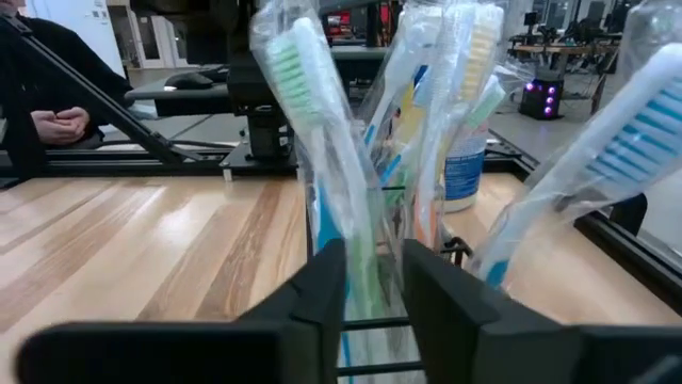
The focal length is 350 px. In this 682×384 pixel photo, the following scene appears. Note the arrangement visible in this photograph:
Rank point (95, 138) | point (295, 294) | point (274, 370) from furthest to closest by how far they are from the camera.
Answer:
1. point (95, 138)
2. point (295, 294)
3. point (274, 370)

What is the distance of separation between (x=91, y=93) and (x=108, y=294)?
332 millimetres

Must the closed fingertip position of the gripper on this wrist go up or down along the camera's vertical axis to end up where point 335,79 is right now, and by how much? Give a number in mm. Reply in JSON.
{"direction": "up", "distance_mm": 53}

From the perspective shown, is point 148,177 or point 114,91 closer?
point 148,177

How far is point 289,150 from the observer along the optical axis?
0.525m

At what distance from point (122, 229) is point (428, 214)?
372 mm

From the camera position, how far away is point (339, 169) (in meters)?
0.115

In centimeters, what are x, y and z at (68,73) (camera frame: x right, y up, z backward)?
(-37.1, 16.4, -46.7)

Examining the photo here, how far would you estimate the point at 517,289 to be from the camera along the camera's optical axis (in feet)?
0.909

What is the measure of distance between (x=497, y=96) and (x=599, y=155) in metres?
0.133

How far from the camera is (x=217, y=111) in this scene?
899 mm

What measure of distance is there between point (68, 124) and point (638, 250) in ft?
4.580

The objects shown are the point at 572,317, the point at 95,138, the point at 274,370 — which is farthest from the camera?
the point at 95,138

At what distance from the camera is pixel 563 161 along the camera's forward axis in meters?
0.081

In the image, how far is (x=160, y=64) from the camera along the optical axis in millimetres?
4346

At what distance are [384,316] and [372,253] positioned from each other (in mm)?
22

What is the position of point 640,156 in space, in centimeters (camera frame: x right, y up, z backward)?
(6.1, 0.8, -7.0)

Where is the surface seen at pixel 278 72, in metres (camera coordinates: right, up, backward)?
(-0.019, 0.036, -0.103)

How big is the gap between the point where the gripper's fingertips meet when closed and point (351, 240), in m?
0.013

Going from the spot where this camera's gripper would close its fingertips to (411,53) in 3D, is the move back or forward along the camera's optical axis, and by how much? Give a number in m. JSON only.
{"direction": "forward", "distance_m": 0.063}

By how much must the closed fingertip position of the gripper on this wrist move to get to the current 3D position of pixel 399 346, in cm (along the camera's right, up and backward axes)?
(1.0, -3.6, -1.3)

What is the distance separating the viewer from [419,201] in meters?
0.128

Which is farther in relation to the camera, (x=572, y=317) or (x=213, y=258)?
(x=213, y=258)

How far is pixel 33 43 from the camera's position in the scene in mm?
458

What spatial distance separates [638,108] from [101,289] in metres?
0.353

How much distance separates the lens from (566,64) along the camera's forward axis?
4.565m

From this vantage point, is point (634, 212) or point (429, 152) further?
point (634, 212)
